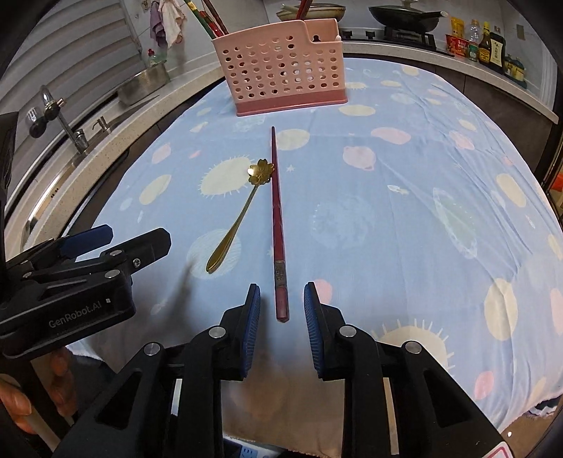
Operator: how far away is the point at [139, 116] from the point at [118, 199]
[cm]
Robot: Roughly 23.4 cm in a straight line.
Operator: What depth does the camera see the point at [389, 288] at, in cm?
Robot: Maybe 12.4 cm.
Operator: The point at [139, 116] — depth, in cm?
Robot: Estimated at 34.9 cm.
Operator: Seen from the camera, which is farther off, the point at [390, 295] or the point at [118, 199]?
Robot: The point at [118, 199] is farther.
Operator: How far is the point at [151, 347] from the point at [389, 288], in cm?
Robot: About 13.2 cm apart.
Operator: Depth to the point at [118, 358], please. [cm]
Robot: Close to 12.3 cm.
